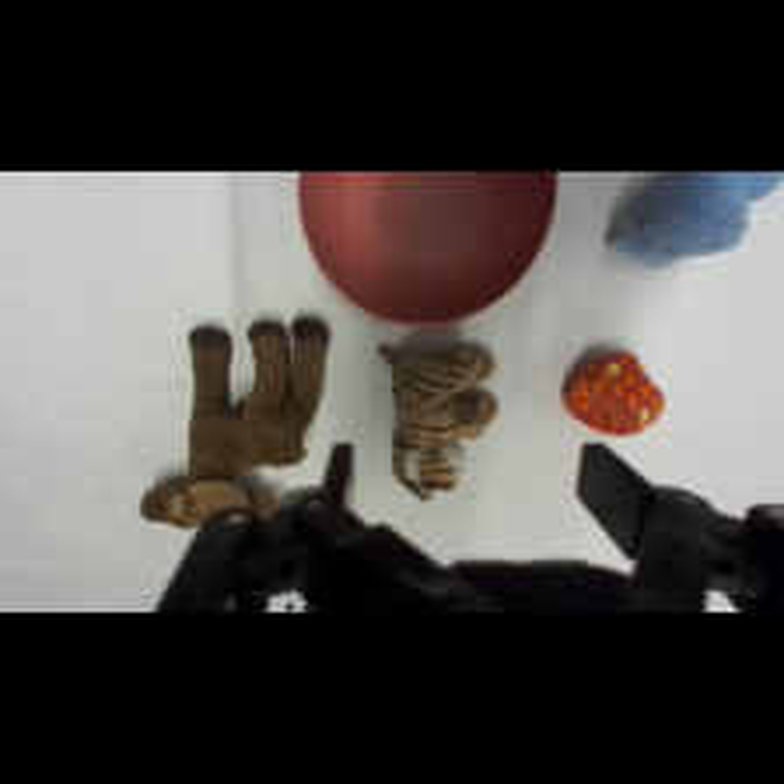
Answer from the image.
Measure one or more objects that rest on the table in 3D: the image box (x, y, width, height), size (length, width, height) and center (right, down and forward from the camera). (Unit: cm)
- tiger plush toy: [382, 346, 118, 154]; [13.4, 9.5, 7.8]; [4.6, 2.3, 36.9] cm
- orange patterned beanbag: [564, 354, 101, 84]; [6.6, 6.3, 5.6]; [18.8, 0.0, 36.8] cm
- brown camel plush toy: [144, 318, 185, 210]; [23.3, 12.3, 6.8]; [-14.1, 3.6, 38.3] cm

